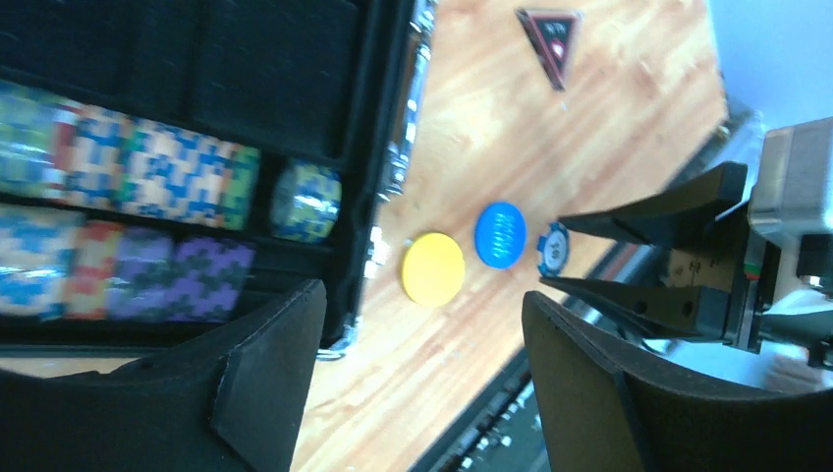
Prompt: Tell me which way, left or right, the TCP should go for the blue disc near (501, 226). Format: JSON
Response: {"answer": "right"}

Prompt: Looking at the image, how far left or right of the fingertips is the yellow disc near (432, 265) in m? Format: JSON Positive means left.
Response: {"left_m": -0.005}

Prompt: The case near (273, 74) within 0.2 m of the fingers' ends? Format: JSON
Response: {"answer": true}

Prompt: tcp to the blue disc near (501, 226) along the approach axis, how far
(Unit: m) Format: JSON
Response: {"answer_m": 0.134}

